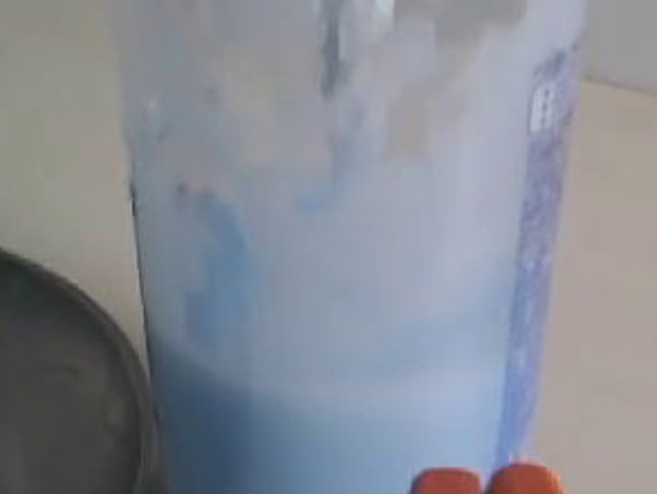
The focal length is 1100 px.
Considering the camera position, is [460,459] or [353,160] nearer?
[353,160]

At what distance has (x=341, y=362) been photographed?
6.74 inches

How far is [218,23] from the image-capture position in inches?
6.26

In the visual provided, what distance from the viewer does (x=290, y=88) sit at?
0.508ft

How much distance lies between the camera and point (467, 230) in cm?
15.7

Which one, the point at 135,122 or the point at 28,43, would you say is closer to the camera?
the point at 135,122

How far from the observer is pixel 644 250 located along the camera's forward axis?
0.38 meters

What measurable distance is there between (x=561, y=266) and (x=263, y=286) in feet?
0.70

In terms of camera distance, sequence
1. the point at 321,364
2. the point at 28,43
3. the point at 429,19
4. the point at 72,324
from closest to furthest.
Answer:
the point at 429,19
the point at 321,364
the point at 72,324
the point at 28,43

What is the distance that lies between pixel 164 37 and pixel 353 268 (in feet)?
0.15

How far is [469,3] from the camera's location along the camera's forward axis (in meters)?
0.15

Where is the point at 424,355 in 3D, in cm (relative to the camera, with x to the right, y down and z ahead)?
(1.5, 1.7, 16.8)

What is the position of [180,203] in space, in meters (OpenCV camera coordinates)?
(-0.023, -0.007, 0.181)

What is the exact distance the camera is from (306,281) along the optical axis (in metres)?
0.17

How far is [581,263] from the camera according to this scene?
37.0cm

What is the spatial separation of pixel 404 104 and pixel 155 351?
0.09 metres

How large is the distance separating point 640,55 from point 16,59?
0.908ft

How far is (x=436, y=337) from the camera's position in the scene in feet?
0.55

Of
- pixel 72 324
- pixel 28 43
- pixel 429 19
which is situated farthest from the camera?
pixel 28 43

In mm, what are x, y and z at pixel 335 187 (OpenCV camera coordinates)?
(1, -8, 157)

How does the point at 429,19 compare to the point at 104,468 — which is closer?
the point at 429,19

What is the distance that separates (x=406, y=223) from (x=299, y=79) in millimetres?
25

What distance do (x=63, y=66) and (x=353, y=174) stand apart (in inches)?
14.89
